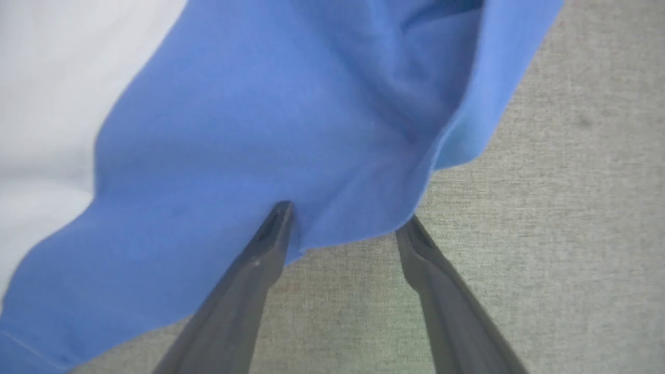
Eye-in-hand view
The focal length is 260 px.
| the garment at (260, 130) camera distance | 0.097 m |
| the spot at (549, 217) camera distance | 0.098 m |
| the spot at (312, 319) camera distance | 0.098 m |
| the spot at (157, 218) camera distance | 0.100 m |
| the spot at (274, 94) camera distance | 0.097 m |
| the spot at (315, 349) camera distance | 0.100 m |
